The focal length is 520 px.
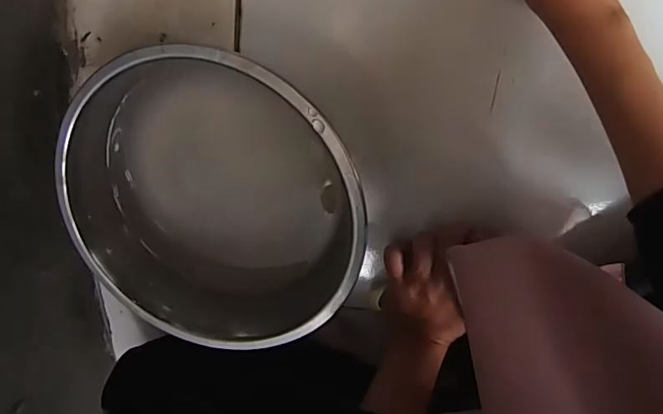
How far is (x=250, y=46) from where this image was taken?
1.212ft

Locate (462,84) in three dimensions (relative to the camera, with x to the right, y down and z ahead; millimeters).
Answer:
(94, -87, 357)

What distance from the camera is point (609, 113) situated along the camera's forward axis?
287 mm

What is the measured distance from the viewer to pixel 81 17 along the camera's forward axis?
37.4 cm

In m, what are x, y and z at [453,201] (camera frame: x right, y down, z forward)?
(0.095, -0.004, 0.399)

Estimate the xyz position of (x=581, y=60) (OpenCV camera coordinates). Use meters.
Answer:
(0.155, -0.089, 0.286)

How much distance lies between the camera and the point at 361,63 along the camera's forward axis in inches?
14.20

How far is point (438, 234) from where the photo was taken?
1.286ft

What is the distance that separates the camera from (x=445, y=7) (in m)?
0.335

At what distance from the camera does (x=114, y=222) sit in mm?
390

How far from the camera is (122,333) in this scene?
53.8cm

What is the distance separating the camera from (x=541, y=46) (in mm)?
344
